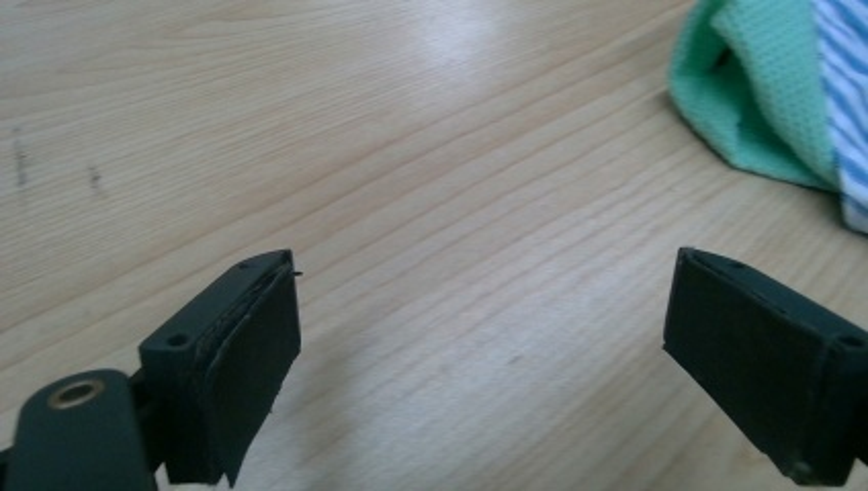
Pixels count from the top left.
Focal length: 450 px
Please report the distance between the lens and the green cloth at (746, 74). about 15 centimeters
